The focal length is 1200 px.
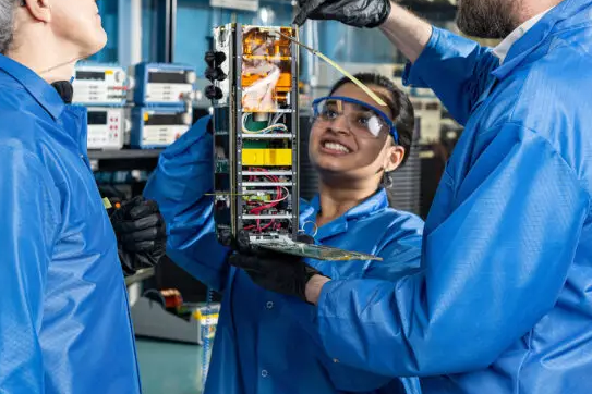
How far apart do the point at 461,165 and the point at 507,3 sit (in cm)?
31

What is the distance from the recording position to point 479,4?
1993 millimetres

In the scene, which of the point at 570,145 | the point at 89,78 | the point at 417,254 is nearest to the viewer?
the point at 570,145

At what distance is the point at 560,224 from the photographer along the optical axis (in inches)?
67.5

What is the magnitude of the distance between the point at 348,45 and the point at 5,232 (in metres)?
3.41

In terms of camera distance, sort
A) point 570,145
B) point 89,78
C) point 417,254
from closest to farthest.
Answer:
point 570,145, point 417,254, point 89,78

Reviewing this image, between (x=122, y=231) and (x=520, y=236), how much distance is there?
0.86 metres

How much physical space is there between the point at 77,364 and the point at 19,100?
41cm

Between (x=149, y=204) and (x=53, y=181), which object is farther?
(x=149, y=204)

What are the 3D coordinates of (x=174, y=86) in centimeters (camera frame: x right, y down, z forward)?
(-41, -37, 403)

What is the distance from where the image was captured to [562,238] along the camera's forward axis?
67.6 inches

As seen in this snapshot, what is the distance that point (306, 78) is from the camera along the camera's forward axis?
487cm

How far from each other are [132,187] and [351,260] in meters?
2.45

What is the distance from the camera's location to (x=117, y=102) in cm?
384

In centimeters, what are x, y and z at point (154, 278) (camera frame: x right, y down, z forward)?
(-48, 28, 410)

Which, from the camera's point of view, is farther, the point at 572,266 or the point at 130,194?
the point at 130,194

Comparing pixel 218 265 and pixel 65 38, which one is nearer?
pixel 65 38

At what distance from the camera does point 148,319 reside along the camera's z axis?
3.78 m

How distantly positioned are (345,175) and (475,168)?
2.04 feet

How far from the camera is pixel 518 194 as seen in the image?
67.2 inches

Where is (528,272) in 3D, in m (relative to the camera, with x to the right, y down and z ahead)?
(0.33, 0.11, 1.70)

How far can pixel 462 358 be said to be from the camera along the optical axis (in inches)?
67.9

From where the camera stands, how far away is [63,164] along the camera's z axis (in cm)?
184
